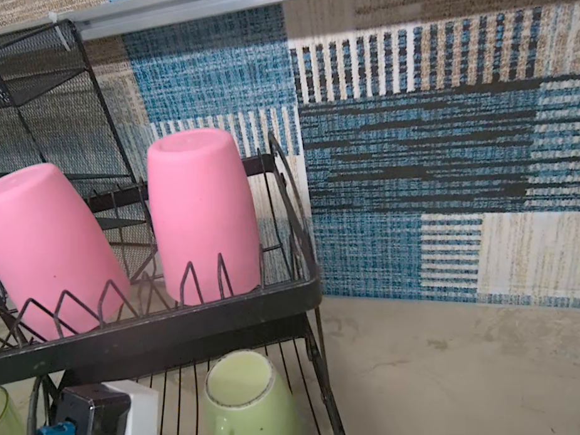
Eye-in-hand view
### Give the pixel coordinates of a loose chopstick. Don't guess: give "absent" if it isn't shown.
absent

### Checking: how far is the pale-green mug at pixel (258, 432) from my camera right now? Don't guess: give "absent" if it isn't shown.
around 31.9cm

